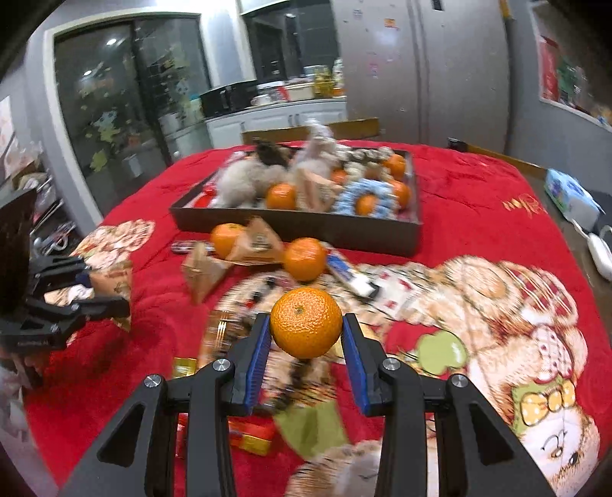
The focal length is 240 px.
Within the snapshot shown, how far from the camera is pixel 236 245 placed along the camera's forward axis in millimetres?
219

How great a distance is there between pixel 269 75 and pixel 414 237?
7.708ft

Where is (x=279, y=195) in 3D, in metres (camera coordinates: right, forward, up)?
(-0.028, 0.253, 0.071)

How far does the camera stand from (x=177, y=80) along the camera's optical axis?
1.425m

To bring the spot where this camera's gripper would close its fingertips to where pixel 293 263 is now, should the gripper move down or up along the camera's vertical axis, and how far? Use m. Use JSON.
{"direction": "up", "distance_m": 0.034}

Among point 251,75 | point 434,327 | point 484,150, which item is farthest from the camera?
point 251,75

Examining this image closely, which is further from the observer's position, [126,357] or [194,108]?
[194,108]

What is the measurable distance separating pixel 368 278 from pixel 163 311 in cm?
19.6

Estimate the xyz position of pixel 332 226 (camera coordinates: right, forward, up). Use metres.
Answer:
(0.026, 0.218, 0.031)

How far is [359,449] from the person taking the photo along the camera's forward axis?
101 millimetres

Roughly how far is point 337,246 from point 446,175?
0.810 ft

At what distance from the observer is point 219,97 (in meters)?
1.558

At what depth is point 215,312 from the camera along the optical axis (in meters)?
0.185

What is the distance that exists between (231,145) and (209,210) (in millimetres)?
1981

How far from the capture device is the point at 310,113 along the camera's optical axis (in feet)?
4.951

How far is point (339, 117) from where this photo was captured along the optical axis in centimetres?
145.7

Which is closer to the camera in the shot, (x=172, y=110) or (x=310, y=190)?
(x=310, y=190)

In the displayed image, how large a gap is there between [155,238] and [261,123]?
5.696 feet

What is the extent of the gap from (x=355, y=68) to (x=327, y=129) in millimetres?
1028

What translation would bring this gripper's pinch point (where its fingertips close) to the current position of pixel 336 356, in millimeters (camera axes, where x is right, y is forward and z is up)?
(21, 21, -29)

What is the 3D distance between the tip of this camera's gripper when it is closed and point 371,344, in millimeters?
45

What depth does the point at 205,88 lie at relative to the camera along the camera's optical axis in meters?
1.767

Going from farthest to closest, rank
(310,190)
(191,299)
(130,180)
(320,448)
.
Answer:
1. (130,180)
2. (310,190)
3. (191,299)
4. (320,448)

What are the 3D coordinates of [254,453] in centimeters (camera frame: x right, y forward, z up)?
(-3.0, 10.1, -11.3)

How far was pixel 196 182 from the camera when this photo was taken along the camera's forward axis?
45.3 centimetres

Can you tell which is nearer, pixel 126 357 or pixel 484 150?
pixel 126 357

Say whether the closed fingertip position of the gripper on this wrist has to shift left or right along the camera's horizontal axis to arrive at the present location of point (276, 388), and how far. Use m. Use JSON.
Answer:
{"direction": "left", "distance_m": 0.020}
